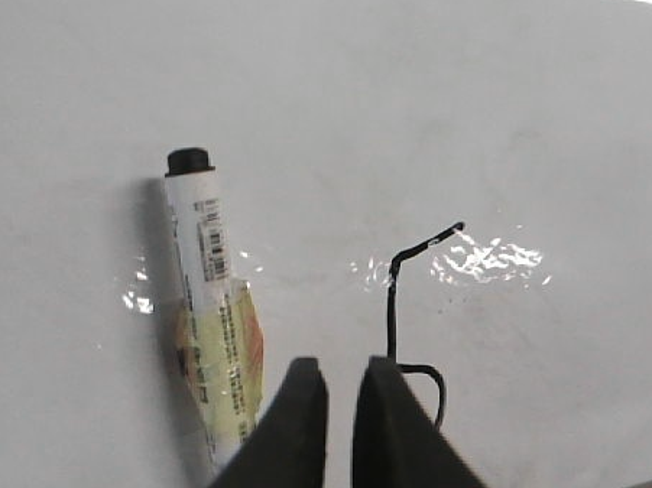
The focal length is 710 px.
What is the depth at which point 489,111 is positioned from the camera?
0.288 m

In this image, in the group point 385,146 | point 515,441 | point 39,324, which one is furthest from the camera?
point 515,441

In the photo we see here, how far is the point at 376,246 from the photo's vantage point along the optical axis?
0.269 metres

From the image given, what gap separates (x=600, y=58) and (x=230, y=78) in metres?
0.177

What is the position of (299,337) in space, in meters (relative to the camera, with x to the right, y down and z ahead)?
(-0.009, 0.033, 0.257)

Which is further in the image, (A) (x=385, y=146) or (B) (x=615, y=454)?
(B) (x=615, y=454)

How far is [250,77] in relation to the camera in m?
0.236

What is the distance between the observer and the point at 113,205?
0.721 feet

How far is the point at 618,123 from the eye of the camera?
0.325 meters

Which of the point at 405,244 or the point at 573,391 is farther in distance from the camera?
the point at 573,391

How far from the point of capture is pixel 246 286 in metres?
0.234

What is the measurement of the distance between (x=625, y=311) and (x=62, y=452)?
10.00 inches

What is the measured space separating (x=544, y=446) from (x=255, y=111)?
0.201 metres

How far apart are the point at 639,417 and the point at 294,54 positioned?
25.0 centimetres

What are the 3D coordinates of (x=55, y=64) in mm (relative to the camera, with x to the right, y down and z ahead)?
(-78, -52, 207)

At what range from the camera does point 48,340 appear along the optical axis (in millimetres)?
216

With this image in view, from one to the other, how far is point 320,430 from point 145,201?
0.485 feet

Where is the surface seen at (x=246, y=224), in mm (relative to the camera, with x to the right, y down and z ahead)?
(-27, -7, 242)

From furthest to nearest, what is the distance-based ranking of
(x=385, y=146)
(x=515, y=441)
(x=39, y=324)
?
(x=515, y=441)
(x=385, y=146)
(x=39, y=324)

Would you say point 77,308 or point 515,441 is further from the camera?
point 515,441

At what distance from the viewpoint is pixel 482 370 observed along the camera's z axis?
0.301 m

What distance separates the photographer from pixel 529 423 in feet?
1.043

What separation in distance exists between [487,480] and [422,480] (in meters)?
0.248
